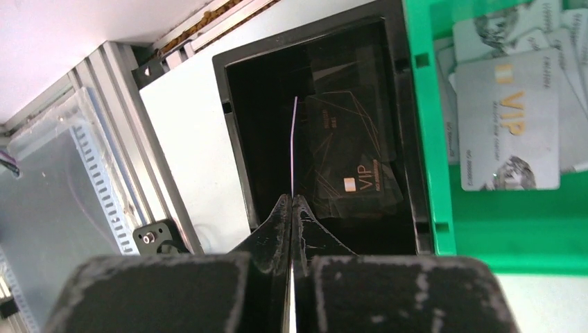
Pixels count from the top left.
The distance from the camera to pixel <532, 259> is 18.0 centimetres.
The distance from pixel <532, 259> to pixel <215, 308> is 21.8 centimetres.
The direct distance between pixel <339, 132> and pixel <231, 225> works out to 16.4 centimetres.
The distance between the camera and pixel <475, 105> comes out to 19.5 centimetres.
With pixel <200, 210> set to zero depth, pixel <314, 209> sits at -7.8 centimetres.
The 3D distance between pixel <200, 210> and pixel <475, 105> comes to 28.4 centimetres.
